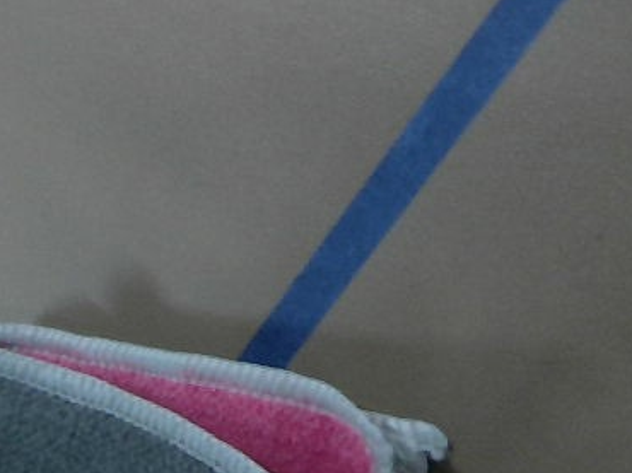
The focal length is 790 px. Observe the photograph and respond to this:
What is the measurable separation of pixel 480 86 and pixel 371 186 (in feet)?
0.10

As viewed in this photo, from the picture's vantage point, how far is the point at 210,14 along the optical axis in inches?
6.96

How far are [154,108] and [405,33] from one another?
64mm

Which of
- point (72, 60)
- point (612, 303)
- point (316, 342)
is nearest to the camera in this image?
point (612, 303)

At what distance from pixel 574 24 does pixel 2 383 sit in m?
0.15

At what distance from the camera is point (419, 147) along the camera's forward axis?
0.16 m

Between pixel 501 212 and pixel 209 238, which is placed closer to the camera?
pixel 501 212

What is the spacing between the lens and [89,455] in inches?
7.18

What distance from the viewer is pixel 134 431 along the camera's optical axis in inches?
6.98

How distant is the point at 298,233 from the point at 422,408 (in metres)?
0.04

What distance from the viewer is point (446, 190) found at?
0.519 ft

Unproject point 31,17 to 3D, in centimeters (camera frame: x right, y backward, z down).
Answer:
(-7.4, -19.8, -5.7)

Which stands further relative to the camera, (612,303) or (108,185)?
(108,185)

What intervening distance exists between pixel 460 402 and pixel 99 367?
0.08m

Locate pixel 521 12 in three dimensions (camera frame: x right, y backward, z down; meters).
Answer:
(0.039, -0.149, -0.043)

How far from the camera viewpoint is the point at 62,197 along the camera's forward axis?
7.82 inches

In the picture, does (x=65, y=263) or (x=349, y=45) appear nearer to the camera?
(x=349, y=45)

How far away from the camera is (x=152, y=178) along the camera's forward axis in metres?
0.19

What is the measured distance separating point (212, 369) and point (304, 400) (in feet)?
0.07

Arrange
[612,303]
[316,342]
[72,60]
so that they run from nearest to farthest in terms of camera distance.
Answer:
[612,303] → [316,342] → [72,60]

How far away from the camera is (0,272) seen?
20.9 centimetres

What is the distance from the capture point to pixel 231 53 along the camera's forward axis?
175 millimetres

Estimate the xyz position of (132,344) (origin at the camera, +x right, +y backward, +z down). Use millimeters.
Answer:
(-45, -193, 26)
